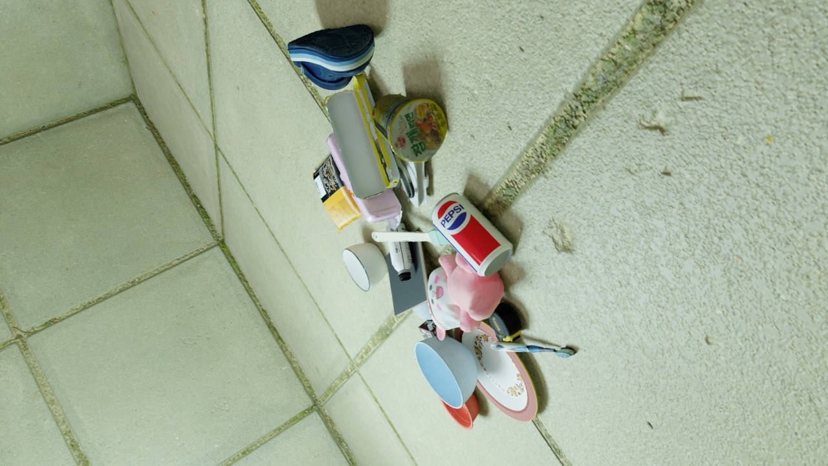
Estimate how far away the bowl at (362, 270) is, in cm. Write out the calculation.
Edges: (348, 247), (369, 289)
Physical span ≈ 11.3 cm
Apparent span = √((369 − 348)² + (289 − 247)²) = 47 px
Focal length ≈ 590 px
Depth = focal length × physical span ÷ apparent span = 590 × 11.3 ÷ 47 = 141.9 cm
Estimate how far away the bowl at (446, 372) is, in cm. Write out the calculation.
Edges: (449, 337), (449, 406)
Physical span ≈ 13.7 cm
Apparent span = 406 − 337 = 69 px
Depth = focal length × physical span ÷ apparent span = 590 × 13.7 ÷ 69 = 117.1 cm
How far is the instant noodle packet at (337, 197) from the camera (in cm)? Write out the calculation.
Edges: (320, 165), (349, 223)
Physical span ≈ 15.3 cm
Apparent span = √((349 − 320)² + (223 − 165)²) = 65 px
Depth = focal length × physical span ÷ apparent span = 590 × 15.3 ÷ 65 = 138.9 cm
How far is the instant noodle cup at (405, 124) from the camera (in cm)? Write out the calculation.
Edges: (375, 125), (447, 125)
Physical span ≈ 11.5 cm
Apparent span = 447 − 375 = 72 px
Depth = focal length × physical span ÷ apparent span = 590 × 11.5 ÷ 72 = 94.2 cm
